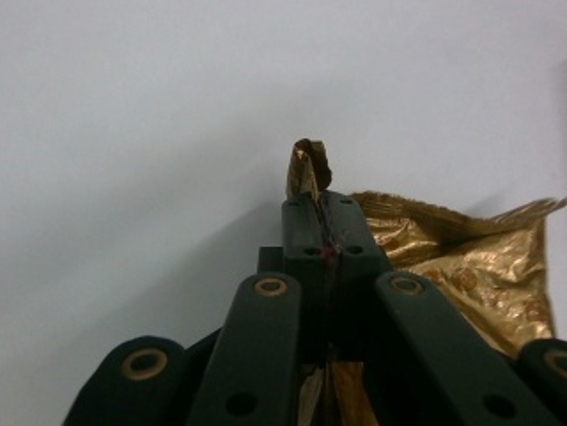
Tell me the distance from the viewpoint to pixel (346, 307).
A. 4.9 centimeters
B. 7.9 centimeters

B

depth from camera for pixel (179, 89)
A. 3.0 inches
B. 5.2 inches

B

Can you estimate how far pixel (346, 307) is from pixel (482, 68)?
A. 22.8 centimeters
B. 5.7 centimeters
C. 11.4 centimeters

C

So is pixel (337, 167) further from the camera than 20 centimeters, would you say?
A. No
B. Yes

A

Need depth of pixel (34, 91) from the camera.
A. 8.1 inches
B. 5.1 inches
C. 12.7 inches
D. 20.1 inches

B

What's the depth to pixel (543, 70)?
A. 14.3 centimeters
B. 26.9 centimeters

A

